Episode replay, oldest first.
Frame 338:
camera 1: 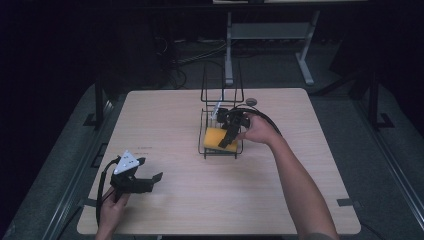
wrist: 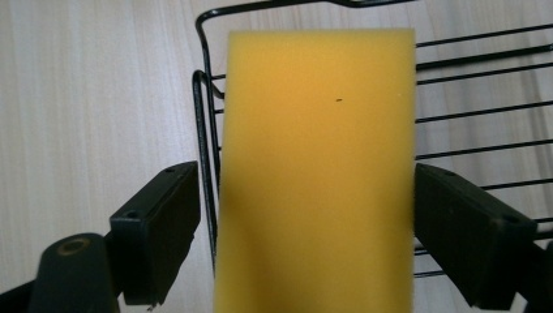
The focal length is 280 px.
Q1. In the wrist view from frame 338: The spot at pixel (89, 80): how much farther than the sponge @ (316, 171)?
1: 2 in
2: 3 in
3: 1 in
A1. 2

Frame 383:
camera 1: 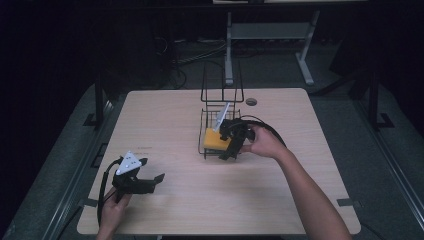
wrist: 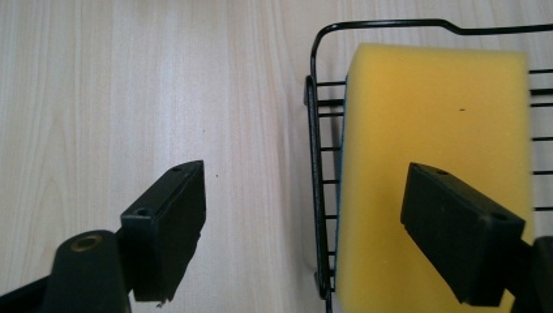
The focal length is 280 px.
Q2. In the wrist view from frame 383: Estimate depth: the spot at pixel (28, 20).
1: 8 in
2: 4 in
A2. 1

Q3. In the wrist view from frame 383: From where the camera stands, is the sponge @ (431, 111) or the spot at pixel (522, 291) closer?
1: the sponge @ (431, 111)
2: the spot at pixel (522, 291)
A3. 2

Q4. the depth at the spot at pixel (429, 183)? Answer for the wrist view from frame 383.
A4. 3 in

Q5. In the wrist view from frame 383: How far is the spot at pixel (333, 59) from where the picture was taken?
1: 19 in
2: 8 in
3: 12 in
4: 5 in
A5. 2

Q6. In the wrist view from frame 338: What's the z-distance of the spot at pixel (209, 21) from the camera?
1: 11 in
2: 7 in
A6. 2

